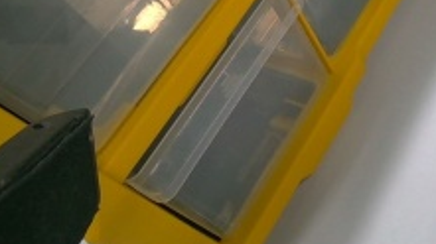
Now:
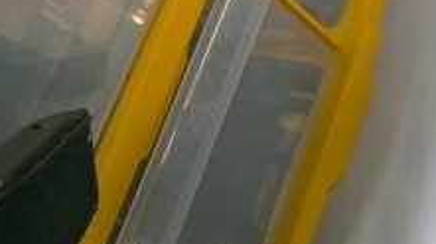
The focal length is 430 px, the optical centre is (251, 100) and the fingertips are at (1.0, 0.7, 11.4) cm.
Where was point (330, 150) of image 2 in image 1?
[307, 151]
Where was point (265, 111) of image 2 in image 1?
[261, 111]
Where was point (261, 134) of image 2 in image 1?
[253, 130]
